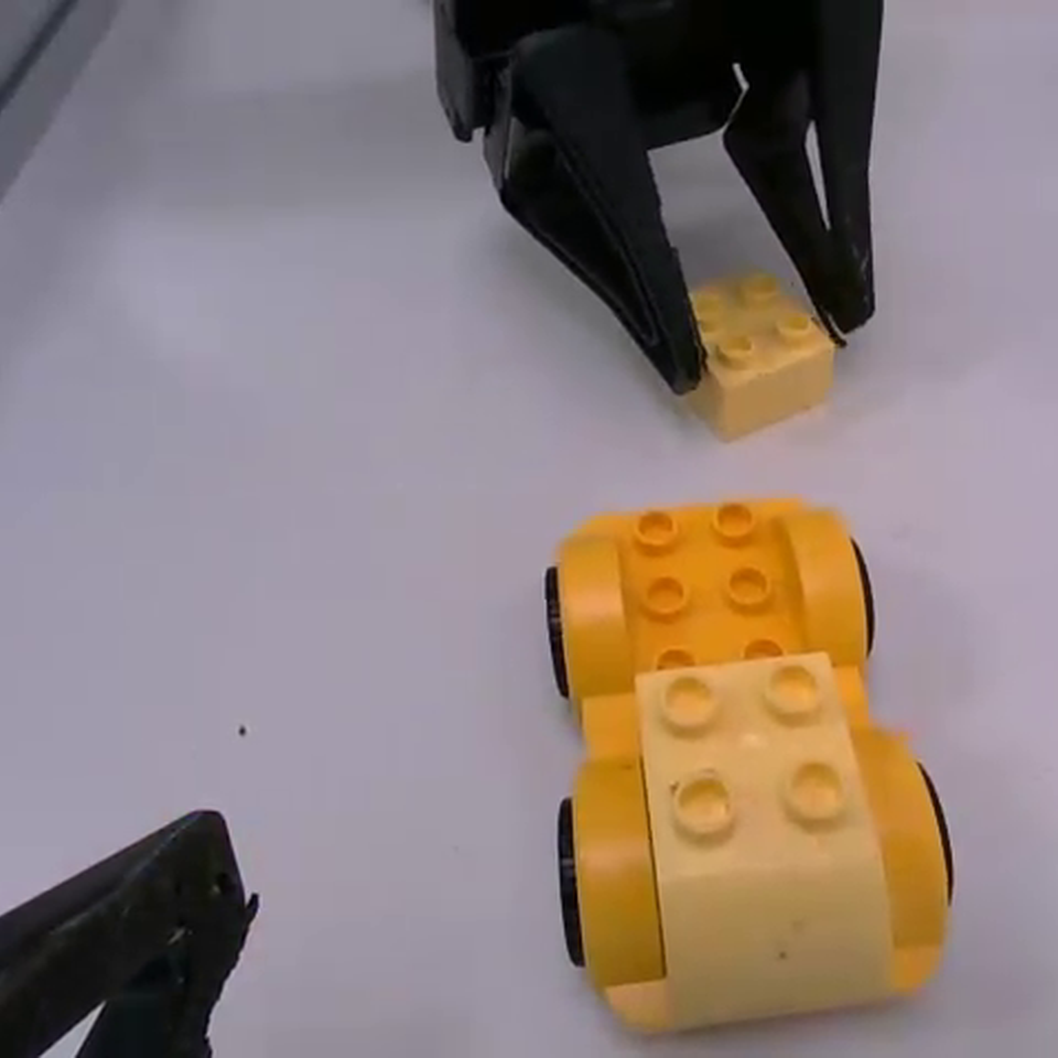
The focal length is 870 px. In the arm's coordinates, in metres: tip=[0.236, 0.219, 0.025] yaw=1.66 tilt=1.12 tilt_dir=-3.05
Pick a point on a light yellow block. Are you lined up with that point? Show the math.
Light yellow block: at (774, 860)
Where the gripper would land if it went straight down: (665, 928)
Offset right in the image ≈ 0.015 m
Offset up in the image ≈ 0.009 m
Image right, in the arm's axes = (cos(yaw), sin(yaw)) = (cos(1.66), sin(1.66)) = (-0.089, 0.996)
Image up, in the arm's axes = (-sin(yaw), cos(yaw)) = (-0.996, -0.089)
Move = offset right × image right + offset up × image up = 0.015 × (-0.089, 0.996) + 0.009 × (-0.996, -0.089) = (-0.010, 0.014) m
New position = tip + move = (0.236, 0.219) + (-0.010, 0.014) = (0.226, 0.233) m
Length of the move = √((-0.010)² + 0.014²) = 0.017 m
Lined up (within 0.02 m)? 0.017 < 0.02, so yes
